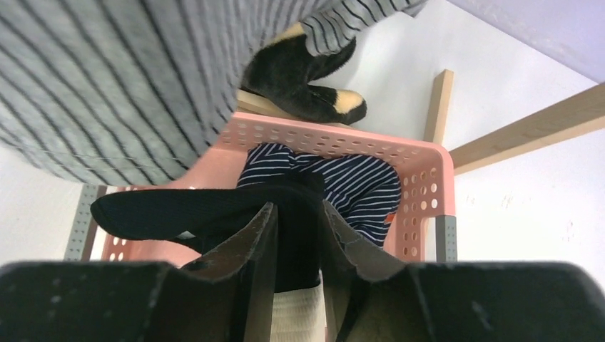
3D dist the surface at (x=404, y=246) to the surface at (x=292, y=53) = 0.22 meters.
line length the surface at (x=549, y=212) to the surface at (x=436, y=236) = 0.23 meters.
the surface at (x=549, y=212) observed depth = 0.39 meters.
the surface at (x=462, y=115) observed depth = 0.40 meters.
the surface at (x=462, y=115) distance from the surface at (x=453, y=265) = 0.42 meters.
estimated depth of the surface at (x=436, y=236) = 0.27 meters.
